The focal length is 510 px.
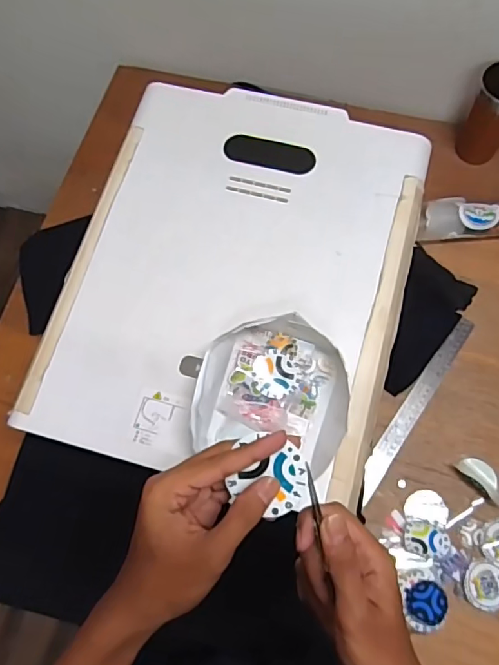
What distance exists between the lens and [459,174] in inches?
34.44

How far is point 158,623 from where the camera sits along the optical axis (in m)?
0.333

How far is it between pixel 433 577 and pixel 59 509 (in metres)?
0.477

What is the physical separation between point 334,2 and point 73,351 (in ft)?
2.518

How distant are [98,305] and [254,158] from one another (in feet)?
0.917

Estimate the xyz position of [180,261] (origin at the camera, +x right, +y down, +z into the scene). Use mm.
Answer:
(-86, -89, 639)

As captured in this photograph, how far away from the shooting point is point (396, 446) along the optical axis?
714 millimetres

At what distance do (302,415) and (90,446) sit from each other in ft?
0.782

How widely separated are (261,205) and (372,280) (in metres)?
0.172

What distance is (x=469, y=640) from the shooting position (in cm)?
63.3

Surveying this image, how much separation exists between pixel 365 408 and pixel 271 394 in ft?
0.351

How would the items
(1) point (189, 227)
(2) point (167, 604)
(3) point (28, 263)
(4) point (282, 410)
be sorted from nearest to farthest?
(2) point (167, 604), (4) point (282, 410), (1) point (189, 227), (3) point (28, 263)

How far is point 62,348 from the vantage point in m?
0.610

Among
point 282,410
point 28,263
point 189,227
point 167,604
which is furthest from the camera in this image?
point 28,263

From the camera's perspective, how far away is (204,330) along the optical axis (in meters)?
0.608

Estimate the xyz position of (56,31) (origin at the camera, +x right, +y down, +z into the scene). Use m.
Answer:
(-0.636, -0.993, 1.688)

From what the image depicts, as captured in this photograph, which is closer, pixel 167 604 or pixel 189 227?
pixel 167 604

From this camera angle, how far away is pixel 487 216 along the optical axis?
0.774m

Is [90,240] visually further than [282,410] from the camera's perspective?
Yes

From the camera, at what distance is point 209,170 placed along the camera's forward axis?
675 millimetres

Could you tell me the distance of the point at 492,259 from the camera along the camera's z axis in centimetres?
81.6

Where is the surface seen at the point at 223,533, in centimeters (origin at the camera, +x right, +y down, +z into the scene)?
(-1.7, 13.2, 33.7)
